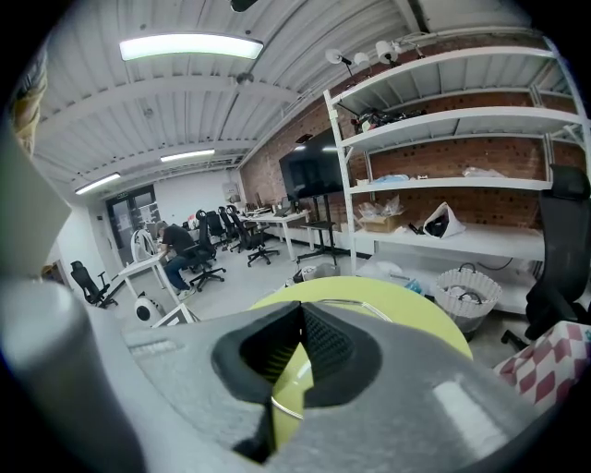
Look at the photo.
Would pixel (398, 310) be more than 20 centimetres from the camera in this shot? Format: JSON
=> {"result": true}
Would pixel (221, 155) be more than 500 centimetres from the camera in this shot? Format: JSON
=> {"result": false}
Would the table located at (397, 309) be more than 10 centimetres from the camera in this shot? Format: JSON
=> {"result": true}
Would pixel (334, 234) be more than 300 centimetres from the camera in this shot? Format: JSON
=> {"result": false}
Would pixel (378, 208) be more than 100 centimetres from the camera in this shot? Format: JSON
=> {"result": true}
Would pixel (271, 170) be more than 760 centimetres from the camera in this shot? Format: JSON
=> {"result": false}
